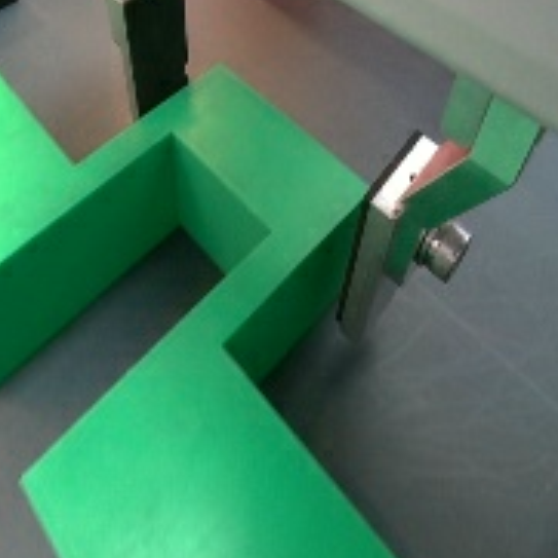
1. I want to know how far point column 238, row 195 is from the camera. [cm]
Approximately 12.7 cm.
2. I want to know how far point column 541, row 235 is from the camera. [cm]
Approximately 17.1 cm.
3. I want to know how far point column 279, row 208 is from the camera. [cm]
Approximately 12.6 cm.
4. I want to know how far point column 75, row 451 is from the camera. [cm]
Approximately 9.0 cm.
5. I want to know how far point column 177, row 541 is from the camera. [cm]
Approximately 8.4 cm.
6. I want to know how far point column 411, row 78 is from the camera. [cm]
Approximately 21.0 cm.
